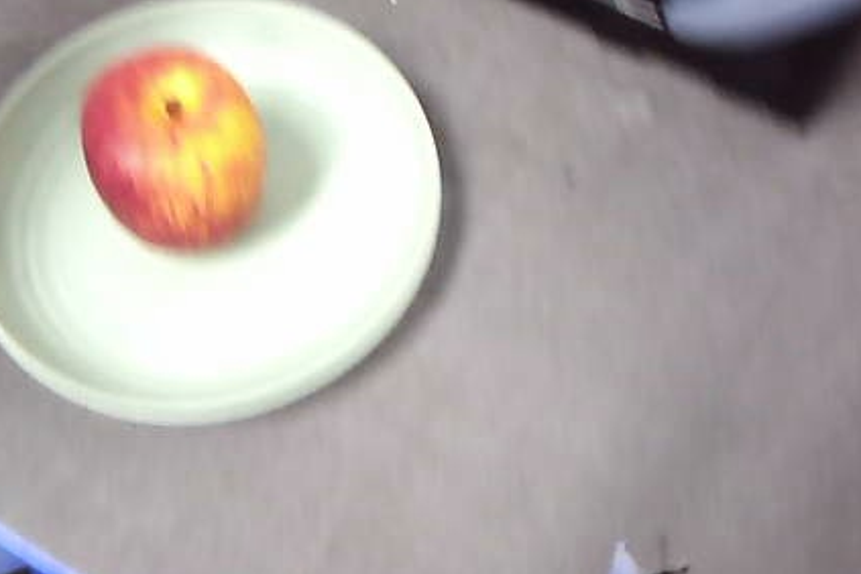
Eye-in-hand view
(1) Is this statement true or false: the pale green plate located at (145, 334) is smaller than the apple in real life?
Solution: false
(2) Which would use up less space in a suitcase: the pale green plate located at (145, 334) or the apple?
Solution: the apple
